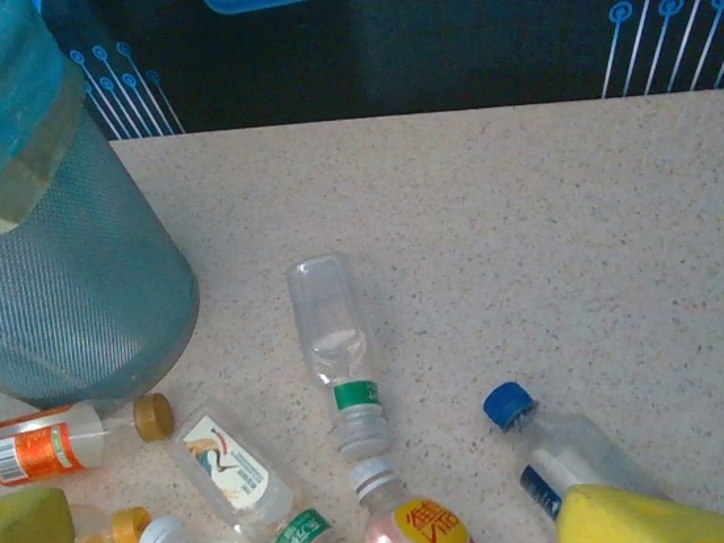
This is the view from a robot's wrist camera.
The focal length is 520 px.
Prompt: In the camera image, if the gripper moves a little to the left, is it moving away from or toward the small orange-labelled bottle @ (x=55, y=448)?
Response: toward

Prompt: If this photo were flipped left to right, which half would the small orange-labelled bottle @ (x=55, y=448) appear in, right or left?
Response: right

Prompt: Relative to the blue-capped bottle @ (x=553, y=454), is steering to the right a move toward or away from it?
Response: toward

